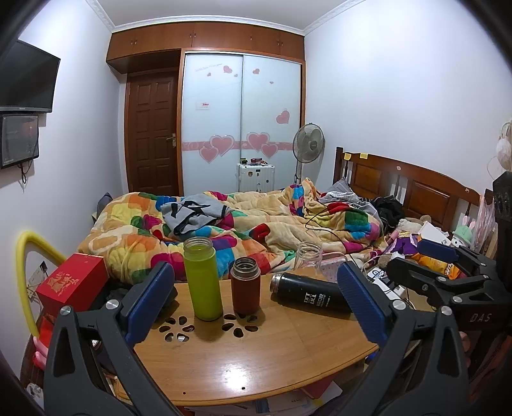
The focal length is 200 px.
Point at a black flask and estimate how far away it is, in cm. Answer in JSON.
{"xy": [312, 295], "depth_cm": 39.0}
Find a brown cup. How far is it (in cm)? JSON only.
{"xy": [245, 285], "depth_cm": 35.7}
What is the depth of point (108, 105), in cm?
177.2
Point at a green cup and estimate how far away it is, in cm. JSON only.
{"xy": [203, 278], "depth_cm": 32.9}
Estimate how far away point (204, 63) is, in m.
1.818
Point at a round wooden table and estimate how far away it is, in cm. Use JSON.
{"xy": [256, 361], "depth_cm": 27.2}
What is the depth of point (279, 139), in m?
2.369
